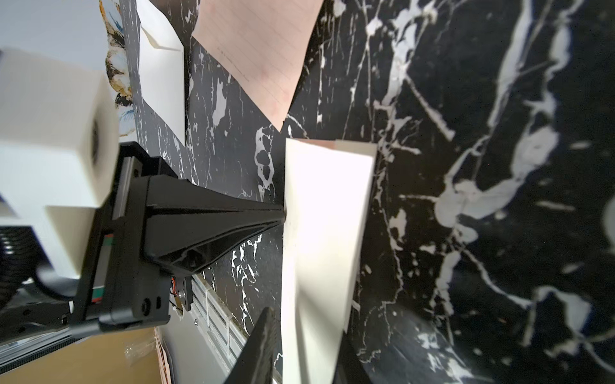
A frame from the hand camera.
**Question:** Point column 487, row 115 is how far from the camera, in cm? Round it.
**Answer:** 7 cm

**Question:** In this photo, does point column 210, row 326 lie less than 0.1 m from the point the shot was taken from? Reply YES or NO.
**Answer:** NO

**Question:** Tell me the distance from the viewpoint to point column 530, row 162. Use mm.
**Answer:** 66 mm

